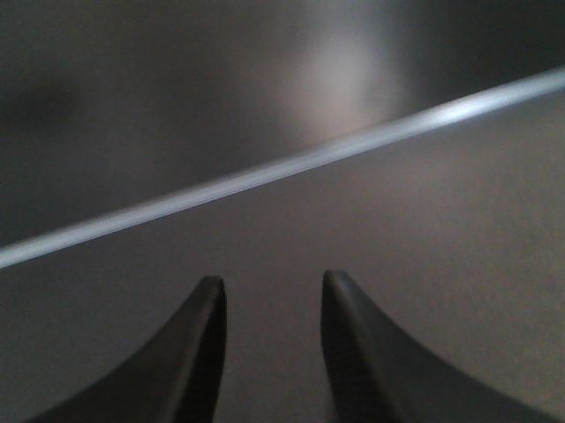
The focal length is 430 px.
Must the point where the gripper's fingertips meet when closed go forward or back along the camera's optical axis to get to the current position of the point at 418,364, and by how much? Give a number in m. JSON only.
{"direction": "back", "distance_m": 0.047}

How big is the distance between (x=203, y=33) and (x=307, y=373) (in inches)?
14.06

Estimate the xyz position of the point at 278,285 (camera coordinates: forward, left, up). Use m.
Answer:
(0.481, -0.009, -0.102)

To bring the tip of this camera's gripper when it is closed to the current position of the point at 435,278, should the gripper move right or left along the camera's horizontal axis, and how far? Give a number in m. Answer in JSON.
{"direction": "right", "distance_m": 0.170}

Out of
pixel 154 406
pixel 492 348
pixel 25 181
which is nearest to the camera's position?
pixel 154 406

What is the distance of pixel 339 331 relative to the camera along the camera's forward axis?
0.10 meters

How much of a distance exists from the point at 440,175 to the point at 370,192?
0.10 metres

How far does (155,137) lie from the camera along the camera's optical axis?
1.793 feet

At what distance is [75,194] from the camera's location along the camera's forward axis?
0.57 m

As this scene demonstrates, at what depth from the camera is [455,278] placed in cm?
44.7

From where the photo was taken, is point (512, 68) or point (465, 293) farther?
point (512, 68)

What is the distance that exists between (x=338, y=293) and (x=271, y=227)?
1.497ft

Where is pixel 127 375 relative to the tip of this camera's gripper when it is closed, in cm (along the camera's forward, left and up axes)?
(-4.9, 2.4, 0.0)

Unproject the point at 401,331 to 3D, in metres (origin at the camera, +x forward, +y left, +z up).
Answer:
(0.084, -0.025, -0.027)

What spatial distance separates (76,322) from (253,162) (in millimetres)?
311

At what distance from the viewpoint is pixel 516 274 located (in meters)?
0.44

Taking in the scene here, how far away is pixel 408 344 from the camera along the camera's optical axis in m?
0.08

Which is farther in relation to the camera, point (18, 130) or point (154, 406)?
point (18, 130)

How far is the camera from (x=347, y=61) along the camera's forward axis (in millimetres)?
540

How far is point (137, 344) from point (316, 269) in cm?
20.6

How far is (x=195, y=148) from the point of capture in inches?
22.97

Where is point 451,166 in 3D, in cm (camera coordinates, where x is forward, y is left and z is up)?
(59.0, -24.6, 3.8)

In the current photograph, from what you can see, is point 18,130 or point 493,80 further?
point 493,80

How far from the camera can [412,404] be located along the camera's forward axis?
61 mm

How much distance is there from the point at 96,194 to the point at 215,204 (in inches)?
6.34

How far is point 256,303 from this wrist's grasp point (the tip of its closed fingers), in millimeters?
360

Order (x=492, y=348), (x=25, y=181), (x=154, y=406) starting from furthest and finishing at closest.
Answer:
(x=25, y=181) → (x=492, y=348) → (x=154, y=406)
